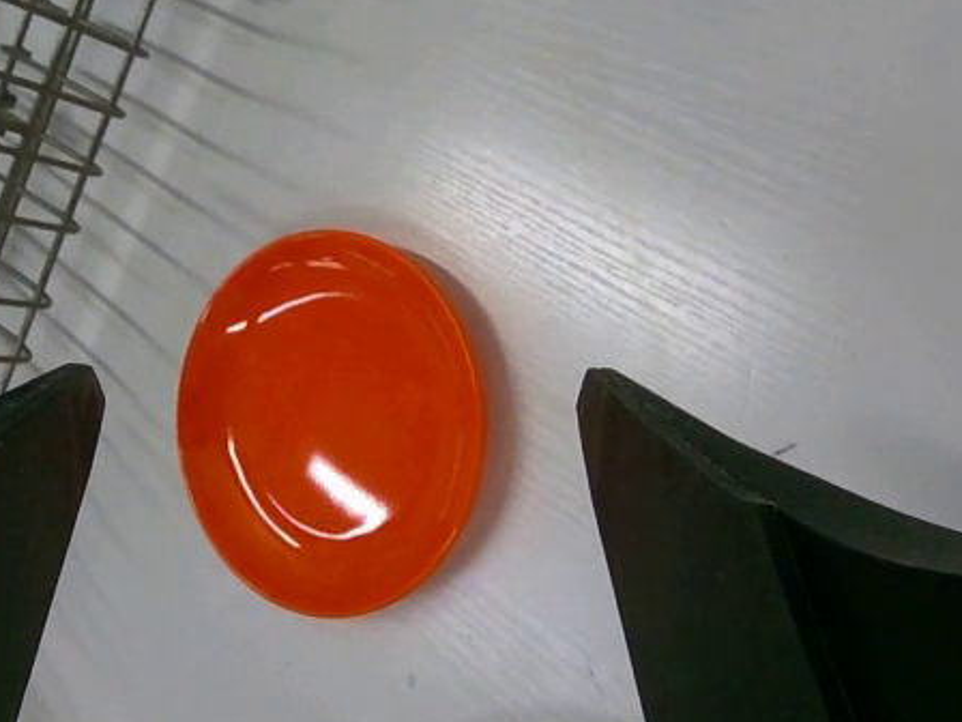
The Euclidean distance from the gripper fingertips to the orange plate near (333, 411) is 19.5 cm.
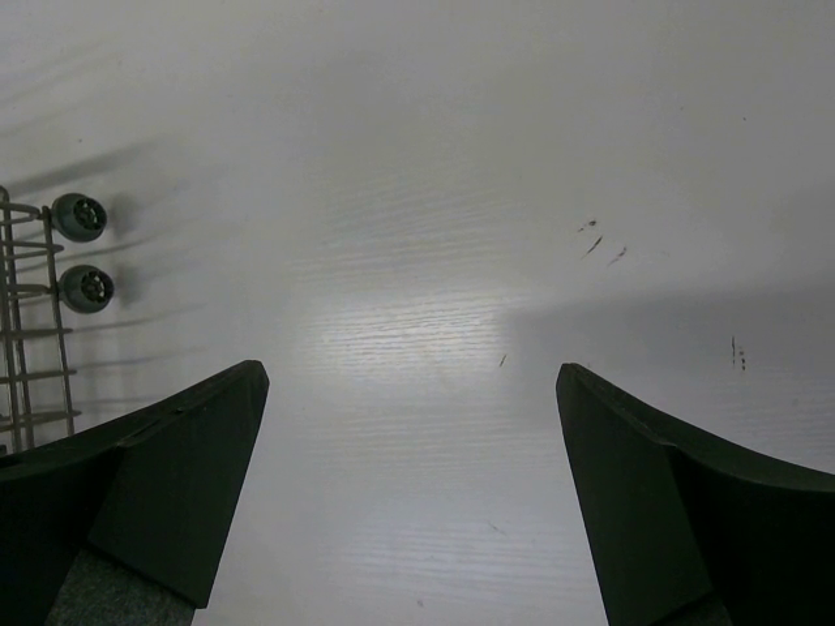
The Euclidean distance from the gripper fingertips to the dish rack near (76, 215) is 33.6 cm.
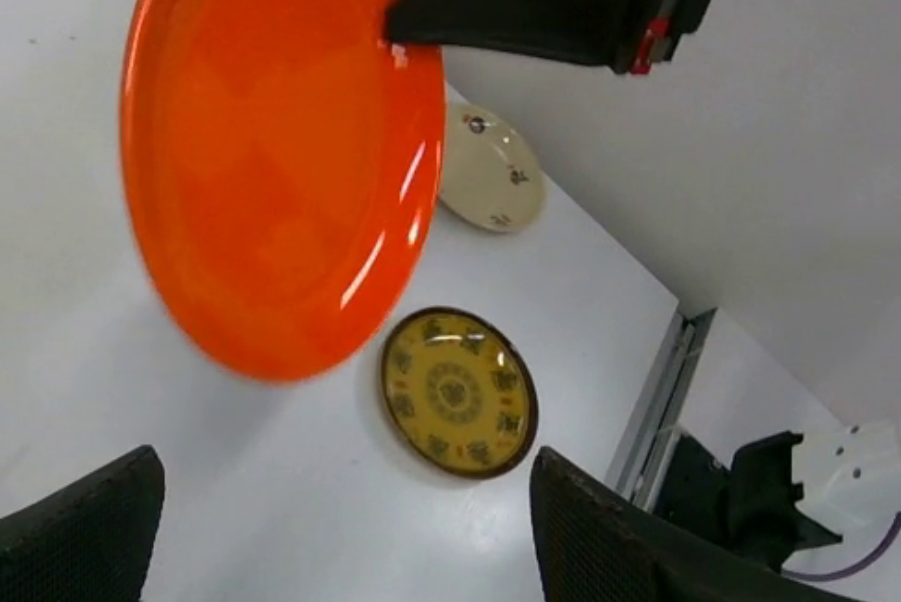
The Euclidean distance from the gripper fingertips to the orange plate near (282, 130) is 14.0 cm.
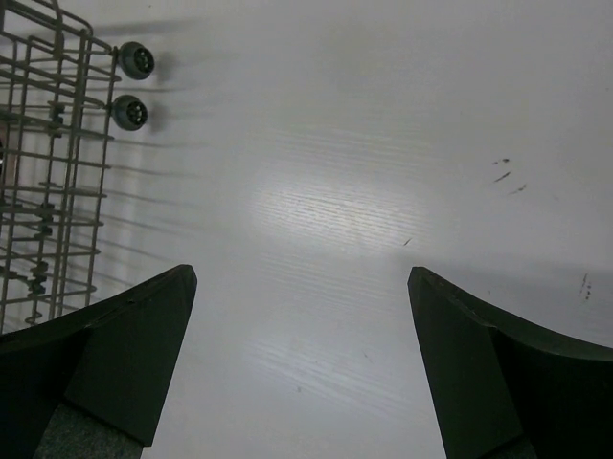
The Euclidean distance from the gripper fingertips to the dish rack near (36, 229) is 43.7 cm.
